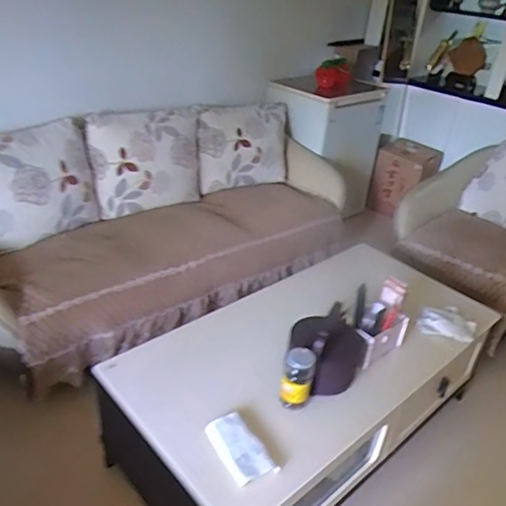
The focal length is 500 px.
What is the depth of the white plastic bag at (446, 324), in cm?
174.1
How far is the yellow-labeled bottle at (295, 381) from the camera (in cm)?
136.0
